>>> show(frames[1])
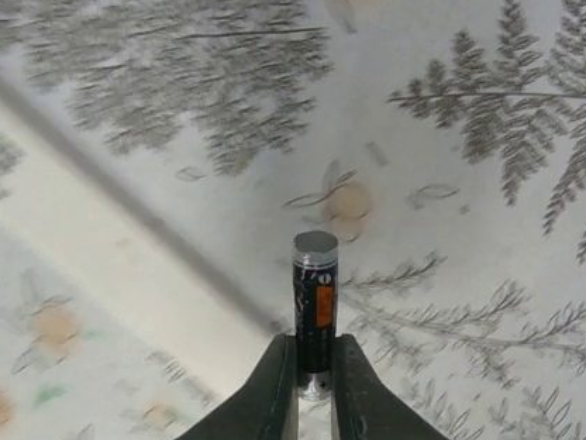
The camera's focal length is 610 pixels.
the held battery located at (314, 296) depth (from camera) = 0.130m.
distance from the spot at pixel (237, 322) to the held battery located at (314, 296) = 0.048m.
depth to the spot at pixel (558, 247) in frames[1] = 0.155m.
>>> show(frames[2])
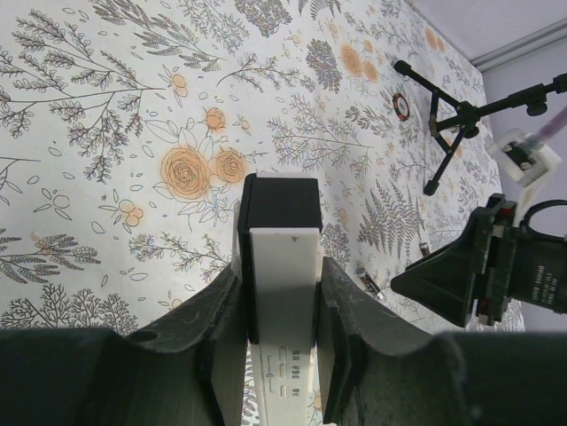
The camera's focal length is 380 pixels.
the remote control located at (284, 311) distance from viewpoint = 0.117m.
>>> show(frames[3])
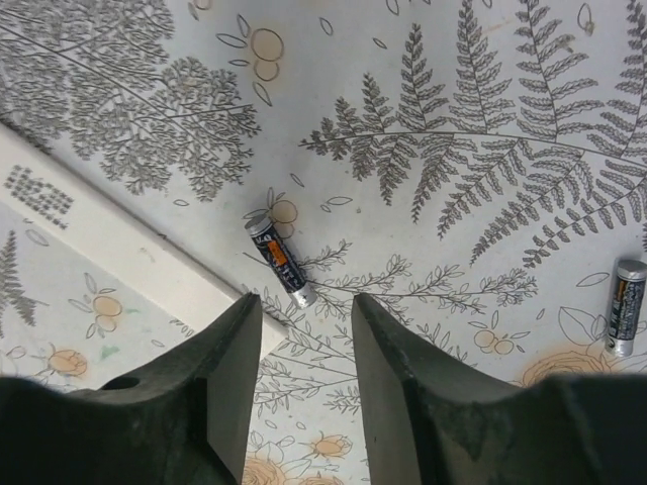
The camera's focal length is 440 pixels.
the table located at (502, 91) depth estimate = 0.151m.
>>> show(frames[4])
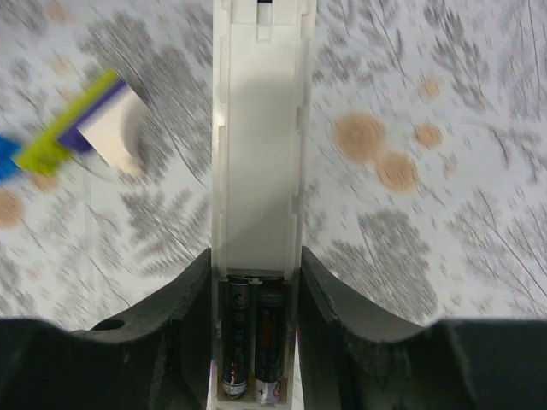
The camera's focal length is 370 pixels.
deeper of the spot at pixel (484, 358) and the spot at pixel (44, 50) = The spot at pixel (44, 50).
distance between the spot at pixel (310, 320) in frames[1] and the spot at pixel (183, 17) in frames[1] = 0.074m.
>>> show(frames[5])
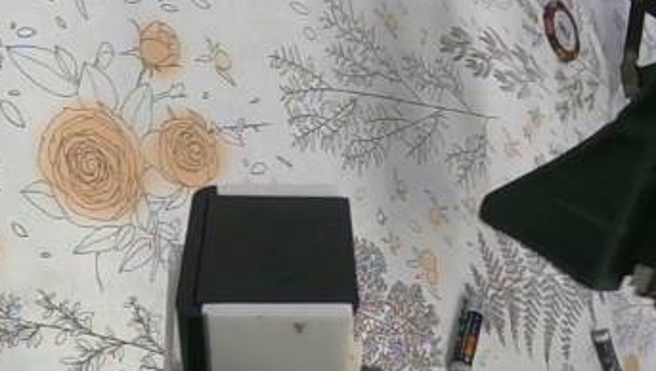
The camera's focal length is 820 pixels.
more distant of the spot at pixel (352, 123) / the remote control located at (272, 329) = The spot at pixel (352, 123).
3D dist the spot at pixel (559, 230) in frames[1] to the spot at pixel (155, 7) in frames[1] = 0.111m.
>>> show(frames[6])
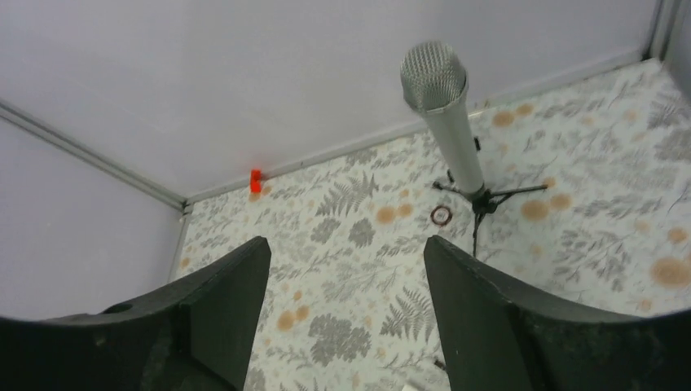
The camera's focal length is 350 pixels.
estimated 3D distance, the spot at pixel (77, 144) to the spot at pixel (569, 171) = 1.063m.
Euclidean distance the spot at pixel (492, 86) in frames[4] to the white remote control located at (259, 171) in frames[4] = 0.275m.
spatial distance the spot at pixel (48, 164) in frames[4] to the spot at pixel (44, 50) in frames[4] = 0.100m.
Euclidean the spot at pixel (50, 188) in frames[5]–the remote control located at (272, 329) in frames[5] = 0.181m.
